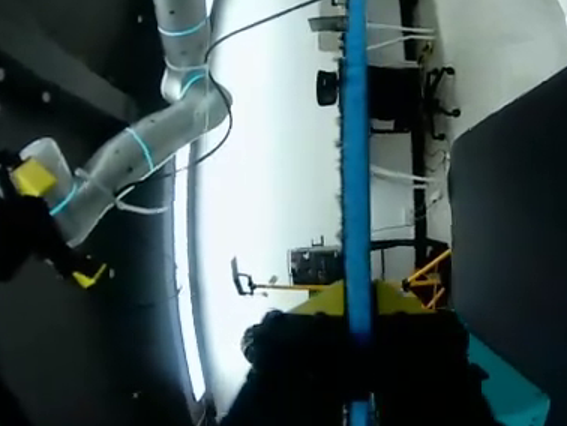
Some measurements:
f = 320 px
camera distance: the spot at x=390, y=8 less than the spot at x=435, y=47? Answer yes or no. No
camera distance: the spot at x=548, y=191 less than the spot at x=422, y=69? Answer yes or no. Yes
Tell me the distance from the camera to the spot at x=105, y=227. Around 3.00 m.
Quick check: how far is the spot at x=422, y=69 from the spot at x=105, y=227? The distance is about 3.72 m.
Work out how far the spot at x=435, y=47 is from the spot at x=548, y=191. My estimate is 2.75 m.
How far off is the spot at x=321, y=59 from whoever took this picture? 3.13 m or so.
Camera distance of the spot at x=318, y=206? It's 3.15 m away.
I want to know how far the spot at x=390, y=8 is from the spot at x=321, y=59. About 1.08 m.
